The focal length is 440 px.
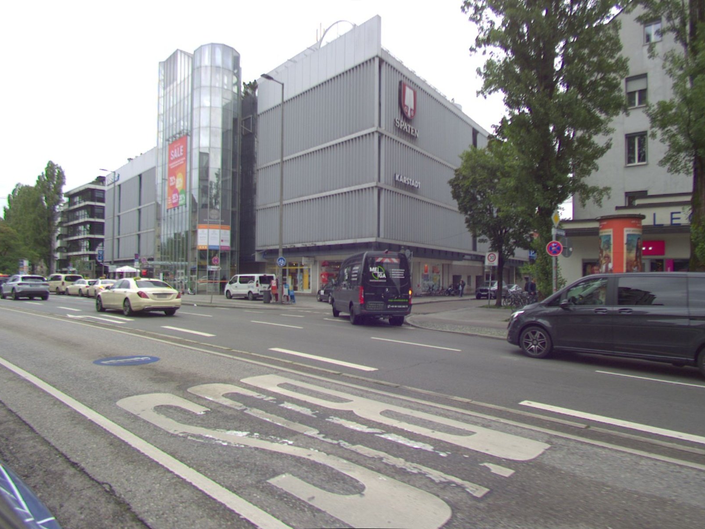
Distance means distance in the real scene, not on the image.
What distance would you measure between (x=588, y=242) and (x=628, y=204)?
4773 mm

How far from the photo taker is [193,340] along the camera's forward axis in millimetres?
11356

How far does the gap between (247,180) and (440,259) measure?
22144mm

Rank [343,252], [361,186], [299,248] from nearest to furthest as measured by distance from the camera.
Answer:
[361,186] → [343,252] → [299,248]

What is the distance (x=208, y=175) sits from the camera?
136 ft

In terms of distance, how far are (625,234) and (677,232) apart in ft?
23.3

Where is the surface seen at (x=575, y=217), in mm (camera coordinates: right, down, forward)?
(13758, -2827, 26889)

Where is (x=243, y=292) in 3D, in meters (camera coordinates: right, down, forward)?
(-8.29, 2.09, 33.62)

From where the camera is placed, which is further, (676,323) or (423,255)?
(423,255)

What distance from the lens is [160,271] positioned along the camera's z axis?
157 ft

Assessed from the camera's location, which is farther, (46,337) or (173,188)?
(173,188)

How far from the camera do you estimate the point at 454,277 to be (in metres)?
50.0

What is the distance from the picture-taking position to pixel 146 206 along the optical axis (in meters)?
68.5

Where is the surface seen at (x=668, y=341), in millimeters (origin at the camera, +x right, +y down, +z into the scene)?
(5690, 1351, 7837)

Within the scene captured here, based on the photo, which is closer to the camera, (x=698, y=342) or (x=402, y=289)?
(x=698, y=342)

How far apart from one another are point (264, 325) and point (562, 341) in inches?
419

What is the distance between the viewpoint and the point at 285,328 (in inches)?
594

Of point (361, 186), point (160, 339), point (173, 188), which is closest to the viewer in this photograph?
point (160, 339)

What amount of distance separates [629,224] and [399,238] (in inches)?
791

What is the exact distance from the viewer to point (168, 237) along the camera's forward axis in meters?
48.8

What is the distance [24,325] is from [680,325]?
1718 cm

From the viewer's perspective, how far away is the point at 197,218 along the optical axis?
4141 centimetres

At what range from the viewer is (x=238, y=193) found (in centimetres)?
4346
